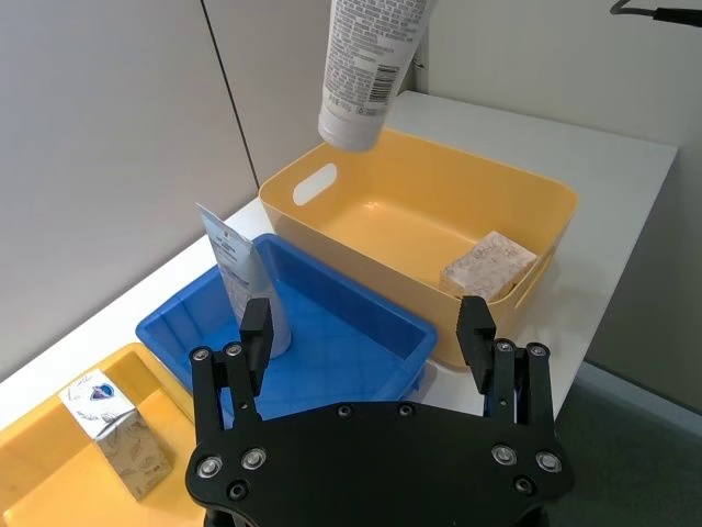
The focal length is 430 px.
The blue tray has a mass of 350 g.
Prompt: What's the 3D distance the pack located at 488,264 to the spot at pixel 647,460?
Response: about 94.7 centimeters

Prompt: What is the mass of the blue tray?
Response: The blue tray has a mass of 350 g.

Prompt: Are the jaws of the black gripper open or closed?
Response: Open

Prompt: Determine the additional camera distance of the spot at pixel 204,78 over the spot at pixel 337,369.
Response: about 7.2 centimeters

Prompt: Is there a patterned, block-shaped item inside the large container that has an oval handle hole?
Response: Yes, a patterned, block-shaped item is inside that container.

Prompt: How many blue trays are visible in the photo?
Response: One blue tray

